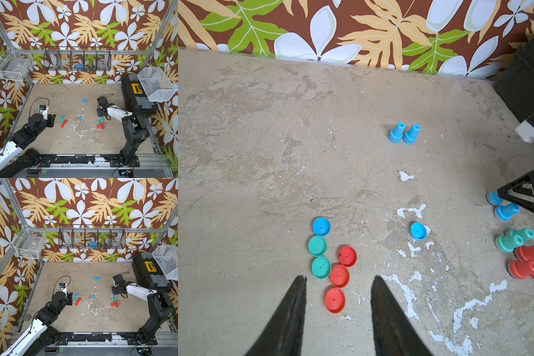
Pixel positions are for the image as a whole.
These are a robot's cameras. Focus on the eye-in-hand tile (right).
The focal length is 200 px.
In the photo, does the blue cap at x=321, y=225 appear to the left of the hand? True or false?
True.
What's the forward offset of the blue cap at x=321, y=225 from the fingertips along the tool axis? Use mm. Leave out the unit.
171
